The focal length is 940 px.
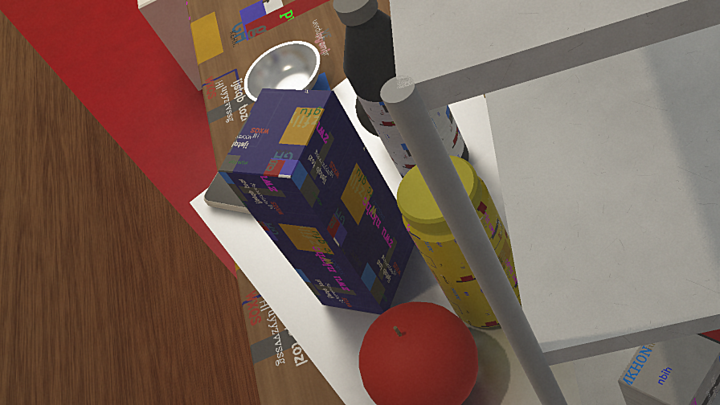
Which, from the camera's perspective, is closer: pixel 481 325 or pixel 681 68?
pixel 681 68

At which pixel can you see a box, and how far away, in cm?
(321, 198), 63.5 cm

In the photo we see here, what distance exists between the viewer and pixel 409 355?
616 mm

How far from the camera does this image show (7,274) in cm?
86.3

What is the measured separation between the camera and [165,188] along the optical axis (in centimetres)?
206.3

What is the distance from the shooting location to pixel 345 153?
65.9 cm

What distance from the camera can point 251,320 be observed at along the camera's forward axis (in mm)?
784

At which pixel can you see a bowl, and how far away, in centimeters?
[284, 69], 95.5 centimeters

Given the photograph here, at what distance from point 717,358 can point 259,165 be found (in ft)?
1.02

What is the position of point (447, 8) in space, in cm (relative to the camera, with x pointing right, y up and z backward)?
(3.0, 6.6, -31.9)

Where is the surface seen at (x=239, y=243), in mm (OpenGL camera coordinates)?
(-109, -36, -840)

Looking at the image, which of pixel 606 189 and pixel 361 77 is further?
pixel 361 77

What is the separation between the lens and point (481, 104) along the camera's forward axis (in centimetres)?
83.1

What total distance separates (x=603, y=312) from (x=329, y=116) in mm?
262

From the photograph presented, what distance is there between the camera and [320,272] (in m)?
0.71

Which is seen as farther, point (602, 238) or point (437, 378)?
point (437, 378)

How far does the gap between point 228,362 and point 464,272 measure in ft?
2.53

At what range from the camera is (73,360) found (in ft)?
2.99

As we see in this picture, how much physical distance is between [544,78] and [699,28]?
254 mm
